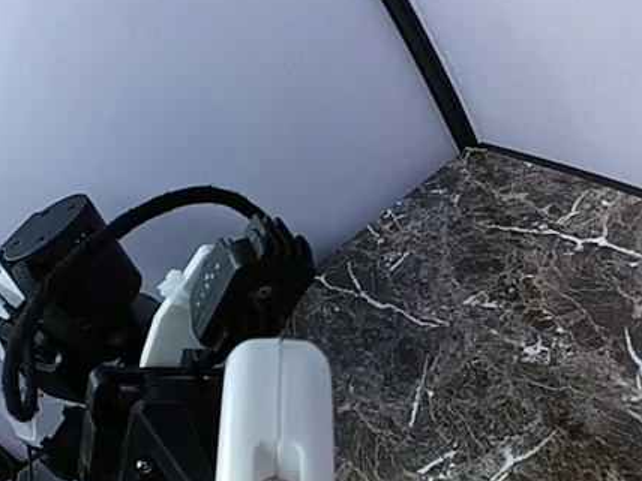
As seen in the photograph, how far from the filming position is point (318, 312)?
2.325ft

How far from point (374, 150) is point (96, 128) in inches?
17.40

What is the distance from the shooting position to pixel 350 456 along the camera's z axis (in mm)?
486

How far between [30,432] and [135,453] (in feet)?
1.38

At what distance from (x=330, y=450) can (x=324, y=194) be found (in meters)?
0.77

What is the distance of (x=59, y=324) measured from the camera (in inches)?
9.89

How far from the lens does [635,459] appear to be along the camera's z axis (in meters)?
0.33

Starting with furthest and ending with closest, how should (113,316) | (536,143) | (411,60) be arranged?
(411,60)
(536,143)
(113,316)

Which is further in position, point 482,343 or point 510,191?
point 510,191

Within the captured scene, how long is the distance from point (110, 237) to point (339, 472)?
1.167 ft

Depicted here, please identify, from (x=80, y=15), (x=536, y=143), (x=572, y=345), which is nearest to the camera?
(x=572, y=345)

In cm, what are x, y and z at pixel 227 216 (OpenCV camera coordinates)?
(-14.3, -3.7, 77.5)

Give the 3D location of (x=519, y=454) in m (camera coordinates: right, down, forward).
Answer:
(0.174, 0.180, 0.393)

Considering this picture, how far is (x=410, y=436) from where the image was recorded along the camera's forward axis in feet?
1.54

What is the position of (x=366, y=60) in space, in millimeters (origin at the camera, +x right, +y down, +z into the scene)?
(77, -289, 796)

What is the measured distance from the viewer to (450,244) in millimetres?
671

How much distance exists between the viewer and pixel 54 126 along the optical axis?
64.1 cm

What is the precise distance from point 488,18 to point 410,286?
0.38m

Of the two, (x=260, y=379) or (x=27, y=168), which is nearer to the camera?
(x=260, y=379)

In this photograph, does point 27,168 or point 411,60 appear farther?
point 411,60

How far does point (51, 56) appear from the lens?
612 millimetres

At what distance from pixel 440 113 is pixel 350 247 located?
0.30 meters

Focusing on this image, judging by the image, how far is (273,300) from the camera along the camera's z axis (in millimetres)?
199
